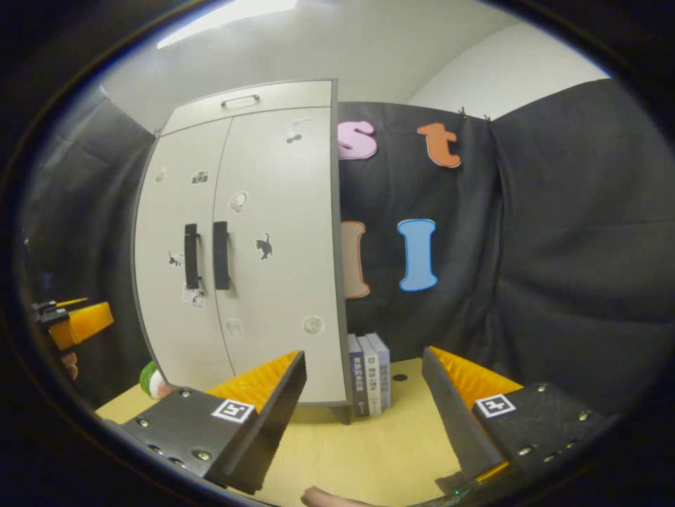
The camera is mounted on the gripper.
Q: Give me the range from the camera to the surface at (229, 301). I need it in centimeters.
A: 42.7 centimeters
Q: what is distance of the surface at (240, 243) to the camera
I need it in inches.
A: 16.7 inches
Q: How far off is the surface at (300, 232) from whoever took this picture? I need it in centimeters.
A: 42.6 centimeters
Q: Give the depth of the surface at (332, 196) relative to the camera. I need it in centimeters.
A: 42.7 centimeters
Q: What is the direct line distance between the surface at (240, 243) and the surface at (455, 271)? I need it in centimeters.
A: 75.4 centimeters
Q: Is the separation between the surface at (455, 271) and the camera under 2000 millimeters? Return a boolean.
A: true
